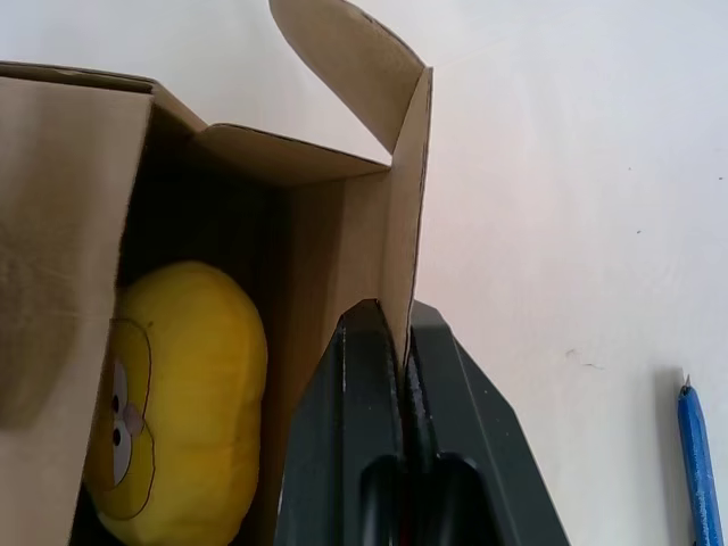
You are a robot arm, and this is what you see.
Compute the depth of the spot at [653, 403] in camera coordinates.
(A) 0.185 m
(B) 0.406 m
A
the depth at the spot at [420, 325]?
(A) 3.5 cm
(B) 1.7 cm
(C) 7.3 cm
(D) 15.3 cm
C
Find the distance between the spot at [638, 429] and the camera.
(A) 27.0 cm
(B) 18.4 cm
B
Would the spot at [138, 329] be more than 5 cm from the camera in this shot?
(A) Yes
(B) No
A
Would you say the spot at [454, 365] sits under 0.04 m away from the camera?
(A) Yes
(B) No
B
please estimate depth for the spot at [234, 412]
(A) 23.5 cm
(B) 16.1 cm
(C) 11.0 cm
C
